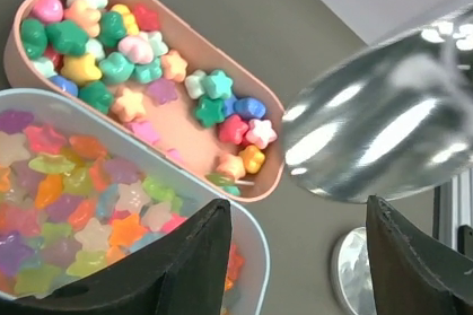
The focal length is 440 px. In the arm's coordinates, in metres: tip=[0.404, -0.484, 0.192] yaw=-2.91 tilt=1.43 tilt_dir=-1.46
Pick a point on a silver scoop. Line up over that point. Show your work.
Silver scoop: pixel (449, 88)
Going straight down, the gripper lands at: (122, 289)
Error right in the image ≈ 0.032 m
Error up in the image ≈ 0.038 m
Image right, in the arm's axes = (cos(yaw), sin(yaw)) = (cos(-2.91), sin(-2.91)) = (-0.973, -0.230)
Image up, in the arm's axes = (-sin(yaw), cos(yaw)) = (0.230, -0.973)
Move = error right × image right + error up × image up = 0.032 × (-0.973, -0.230) + 0.038 × (0.230, -0.973) = (-0.022, -0.044) m
Goal = tip + move = (0.404, -0.484) + (-0.022, -0.044) = (0.382, -0.528) m
Length of the move = √((-0.022)² + (-0.044)²) = 0.049 m
Lined up before moving (within 0.02 m)? 0.049 ≥ 0.02, so no
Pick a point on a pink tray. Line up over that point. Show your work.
Pink tray: pixel (199, 145)
Going straight down, the gripper lands at: (122, 289)
Error right in the image ≈ 0.034 m
Error up in the image ≈ 0.109 m
Image right, in the arm's axes = (cos(yaw), sin(yaw)) = (cos(-2.91), sin(-2.91)) = (-0.973, -0.230)
Image up, in the arm's axes = (-sin(yaw), cos(yaw)) = (0.230, -0.973)
Move = error right × image right + error up × image up = 0.034 × (-0.973, -0.230) + 0.109 × (0.230, -0.973) = (-0.008, -0.114) m
Goal = tip + move = (0.404, -0.484) + (-0.008, -0.114) = (0.396, -0.598) m
Length of the move = √((-0.008)² + (-0.114)²) = 0.114 m
Lined up before moving (within 0.02 m)? 0.114 ≥ 0.02, so no
